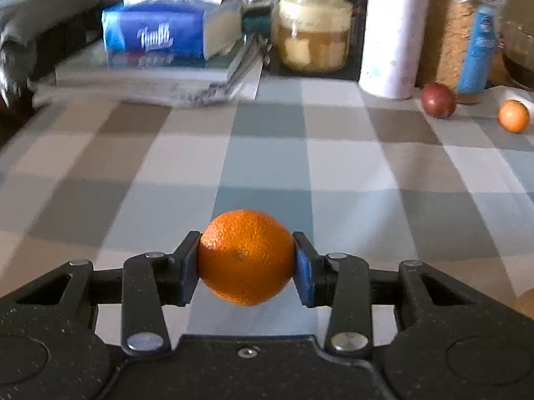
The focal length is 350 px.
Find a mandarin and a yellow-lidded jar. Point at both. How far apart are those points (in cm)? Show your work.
Mandarin: pixel (247, 250), depth ≈ 12.5 cm
Yellow-lidded jar: pixel (311, 21), depth ≈ 36.4 cm
Offset across the image ≈ 20.2 cm
Depth offset = 36.4 - 12.5 = 23.9 cm
Straight-line distance = √(offset across the image² + depth offset²) = √(20.2² + 23.9²) = 31.3 cm
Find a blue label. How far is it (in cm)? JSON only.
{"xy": [481, 48], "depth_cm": 29.7}
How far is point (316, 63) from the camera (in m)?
0.388
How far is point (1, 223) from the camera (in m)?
0.204
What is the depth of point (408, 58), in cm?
32.4
